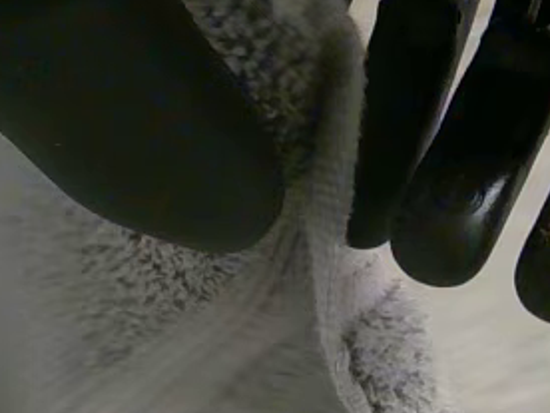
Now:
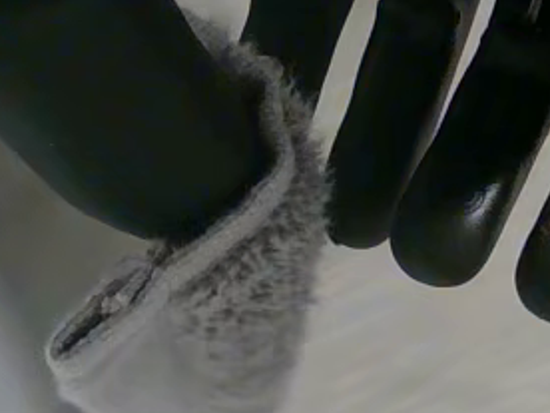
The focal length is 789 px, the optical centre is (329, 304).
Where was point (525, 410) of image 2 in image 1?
out of view
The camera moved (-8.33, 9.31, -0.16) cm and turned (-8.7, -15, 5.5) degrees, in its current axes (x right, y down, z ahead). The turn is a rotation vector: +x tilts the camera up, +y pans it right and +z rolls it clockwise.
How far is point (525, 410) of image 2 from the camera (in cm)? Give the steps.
Same point in image 1: out of view, so can't triangulate
Estimated depth ≈ 54.6 cm
